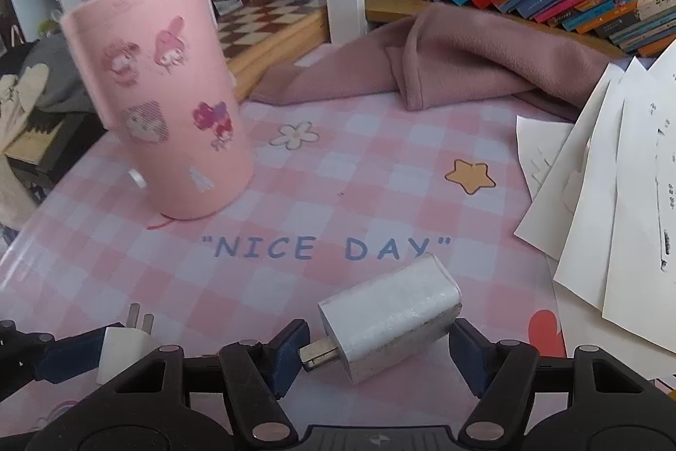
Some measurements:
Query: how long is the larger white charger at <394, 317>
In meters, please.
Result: 0.058 meters
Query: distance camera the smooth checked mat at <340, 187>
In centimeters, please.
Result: 24.3 centimeters
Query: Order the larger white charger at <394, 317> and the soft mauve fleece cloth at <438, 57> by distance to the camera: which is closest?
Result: The larger white charger
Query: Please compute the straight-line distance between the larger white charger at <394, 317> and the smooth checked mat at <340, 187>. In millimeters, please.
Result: 145 millimeters
